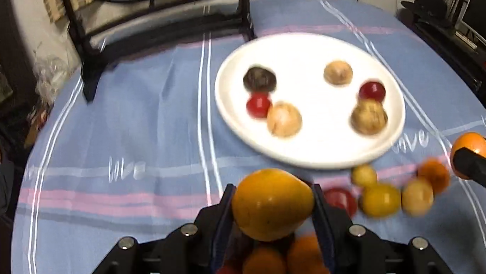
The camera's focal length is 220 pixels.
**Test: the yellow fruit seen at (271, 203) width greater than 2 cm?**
yes

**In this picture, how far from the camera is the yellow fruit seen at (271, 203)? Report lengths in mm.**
around 92 mm

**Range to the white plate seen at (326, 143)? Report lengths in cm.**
around 24.7 cm

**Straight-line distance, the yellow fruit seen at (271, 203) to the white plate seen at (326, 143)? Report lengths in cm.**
around 16.8 cm

